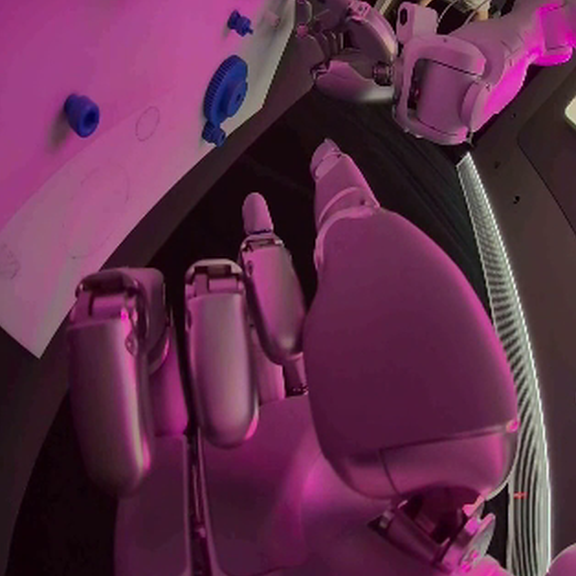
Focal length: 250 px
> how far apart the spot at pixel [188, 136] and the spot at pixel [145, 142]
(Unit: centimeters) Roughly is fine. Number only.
6
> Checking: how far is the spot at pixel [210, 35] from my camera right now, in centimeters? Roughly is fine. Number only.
14
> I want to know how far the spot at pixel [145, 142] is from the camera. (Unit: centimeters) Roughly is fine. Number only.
16
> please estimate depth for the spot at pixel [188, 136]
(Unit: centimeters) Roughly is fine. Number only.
21
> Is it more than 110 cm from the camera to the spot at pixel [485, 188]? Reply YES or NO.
YES.
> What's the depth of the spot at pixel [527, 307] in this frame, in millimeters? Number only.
998
